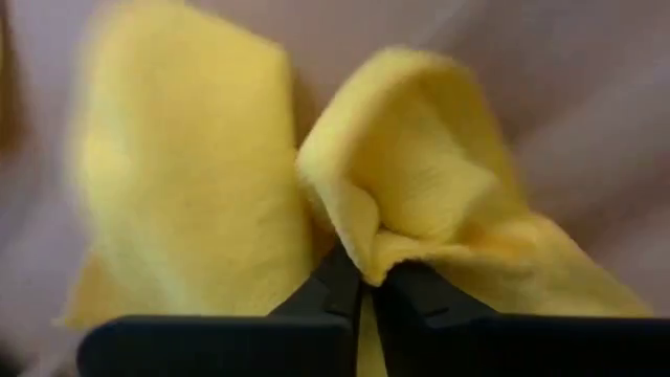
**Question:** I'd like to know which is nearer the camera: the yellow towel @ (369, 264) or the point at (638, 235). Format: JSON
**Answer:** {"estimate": "yellow towel @ (369, 264)"}

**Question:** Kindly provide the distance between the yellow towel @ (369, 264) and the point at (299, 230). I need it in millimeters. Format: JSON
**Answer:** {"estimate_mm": 23}

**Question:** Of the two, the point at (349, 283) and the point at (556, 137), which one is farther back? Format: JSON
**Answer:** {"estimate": "point at (556, 137)"}

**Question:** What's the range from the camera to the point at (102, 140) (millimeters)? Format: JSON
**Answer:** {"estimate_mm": 98}

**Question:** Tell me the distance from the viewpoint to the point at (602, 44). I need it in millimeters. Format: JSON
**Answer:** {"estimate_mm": 92}

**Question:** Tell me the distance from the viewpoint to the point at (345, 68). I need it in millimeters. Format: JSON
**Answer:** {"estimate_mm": 109}

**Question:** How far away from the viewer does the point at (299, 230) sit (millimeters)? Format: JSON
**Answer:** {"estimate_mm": 94}

